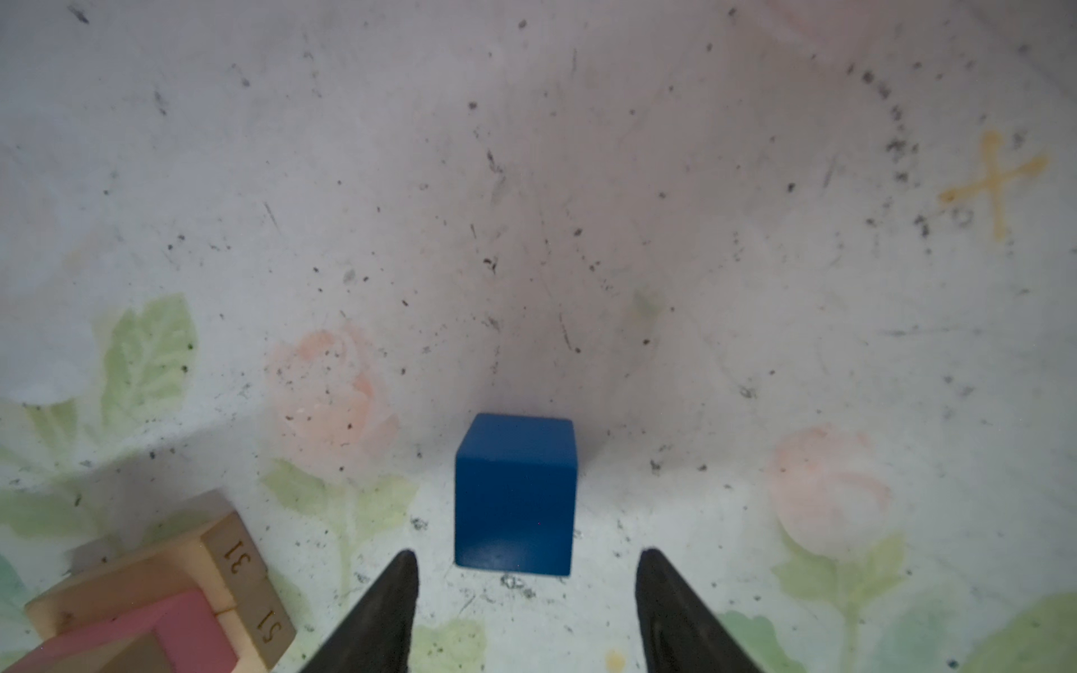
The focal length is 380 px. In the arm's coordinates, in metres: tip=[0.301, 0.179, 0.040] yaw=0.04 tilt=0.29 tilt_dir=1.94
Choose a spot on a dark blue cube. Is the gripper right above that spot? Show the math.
Dark blue cube: pixel (514, 495)
Spot straight below the gripper: (524, 566)
Gap right in the image ~ -0.002 m
Gap up in the image ~ 0.017 m
Image right, in the arm's axes = (cos(yaw), sin(yaw)) = (cos(0.04), sin(0.04)) = (0.999, 0.040)
Image up, in the arm's axes = (-sin(yaw), cos(yaw)) = (-0.040, 0.999)
Move = gap right * image right + gap up * image up = -0.002 * (0.999, 0.040) + 0.017 * (-0.040, 0.999) = (-0.003, 0.017) m
New position = tip + move = (0.301, 0.179) + (-0.003, 0.017) = (0.298, 0.196) m
Length of the move = sqrt((-0.003)**2 + 0.017**2) = 0.017 m
Lined up (within 0.02 m)? 0.017 < 0.02, so yes
